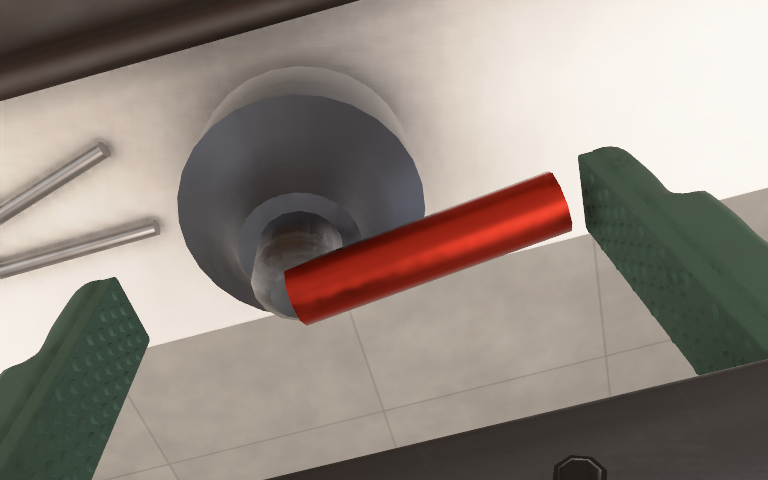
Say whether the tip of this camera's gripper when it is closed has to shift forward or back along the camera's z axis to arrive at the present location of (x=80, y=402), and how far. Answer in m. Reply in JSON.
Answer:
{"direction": "back", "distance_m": 0.029}

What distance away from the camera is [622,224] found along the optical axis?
0.124 metres

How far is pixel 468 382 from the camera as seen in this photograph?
48.99 inches

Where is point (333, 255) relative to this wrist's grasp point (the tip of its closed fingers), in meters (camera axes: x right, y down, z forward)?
(-0.004, 0.001, -0.013)

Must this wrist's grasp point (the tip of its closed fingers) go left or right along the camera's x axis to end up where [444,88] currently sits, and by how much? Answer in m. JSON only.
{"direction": "right", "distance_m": 0.028}

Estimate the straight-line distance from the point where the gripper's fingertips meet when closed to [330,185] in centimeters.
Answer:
1.9

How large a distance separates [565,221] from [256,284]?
7.0cm

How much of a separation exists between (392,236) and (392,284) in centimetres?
1.0

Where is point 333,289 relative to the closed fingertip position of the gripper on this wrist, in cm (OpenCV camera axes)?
(-0.3, 0.8, -1.6)

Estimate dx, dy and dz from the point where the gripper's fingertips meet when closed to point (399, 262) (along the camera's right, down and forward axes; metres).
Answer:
(0.011, 0.002, -0.018)

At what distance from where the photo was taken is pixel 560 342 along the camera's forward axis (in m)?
1.215

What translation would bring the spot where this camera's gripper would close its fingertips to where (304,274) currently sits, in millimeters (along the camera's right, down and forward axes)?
(-10, 5, -14)

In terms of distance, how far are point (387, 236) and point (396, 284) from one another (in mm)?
11

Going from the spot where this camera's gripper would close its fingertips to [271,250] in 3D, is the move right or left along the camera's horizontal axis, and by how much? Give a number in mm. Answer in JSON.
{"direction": "left", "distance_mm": 18}

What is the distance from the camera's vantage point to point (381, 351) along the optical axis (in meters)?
1.192

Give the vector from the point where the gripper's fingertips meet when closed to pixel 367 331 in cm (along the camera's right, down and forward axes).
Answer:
(-2.3, 16.6, 101.5)

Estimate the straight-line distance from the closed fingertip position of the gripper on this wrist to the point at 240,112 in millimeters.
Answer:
48

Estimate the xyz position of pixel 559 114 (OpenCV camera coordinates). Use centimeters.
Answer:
(6.1, -4.4, 22.1)

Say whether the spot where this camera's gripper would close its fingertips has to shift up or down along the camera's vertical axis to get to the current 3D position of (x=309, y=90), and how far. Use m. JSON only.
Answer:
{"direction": "up", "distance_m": 0.043}

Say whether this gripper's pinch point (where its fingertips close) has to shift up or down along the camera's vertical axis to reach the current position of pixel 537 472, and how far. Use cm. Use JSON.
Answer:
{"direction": "down", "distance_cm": 1.9}
